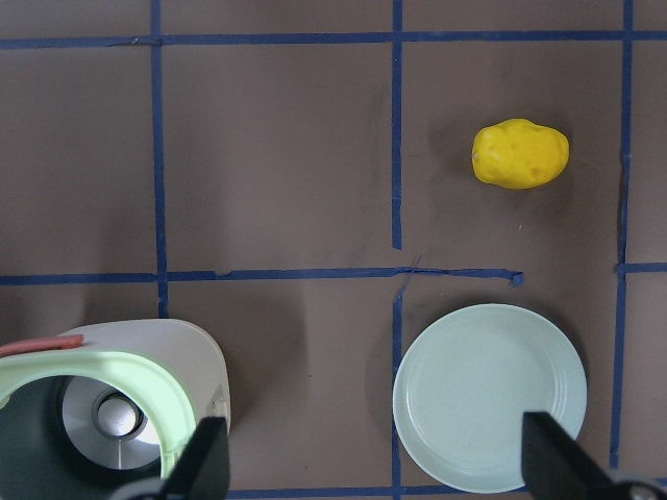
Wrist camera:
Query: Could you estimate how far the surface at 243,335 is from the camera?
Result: Close to 513mm.
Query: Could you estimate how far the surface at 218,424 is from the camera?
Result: Close to 137mm.
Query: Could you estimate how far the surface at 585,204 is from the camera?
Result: Close to 506mm.
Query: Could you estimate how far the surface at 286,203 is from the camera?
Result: Close to 503mm.
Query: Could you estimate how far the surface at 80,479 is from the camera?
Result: Close to 464mm.
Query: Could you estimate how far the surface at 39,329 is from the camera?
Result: Close to 512mm.
